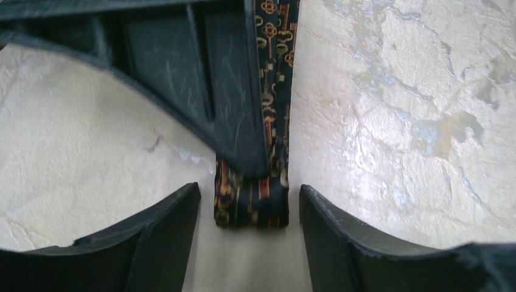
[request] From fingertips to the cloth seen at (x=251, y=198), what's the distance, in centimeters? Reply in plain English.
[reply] Around 1.5 centimeters to the cloth.
